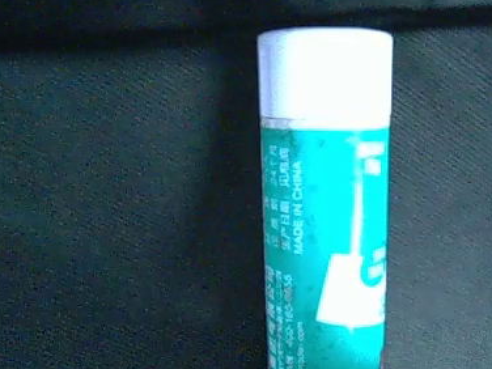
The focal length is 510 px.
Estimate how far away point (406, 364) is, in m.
0.121
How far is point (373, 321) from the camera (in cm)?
8.2
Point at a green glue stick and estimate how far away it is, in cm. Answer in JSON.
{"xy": [323, 77], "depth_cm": 7.1}
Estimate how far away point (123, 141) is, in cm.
10.3
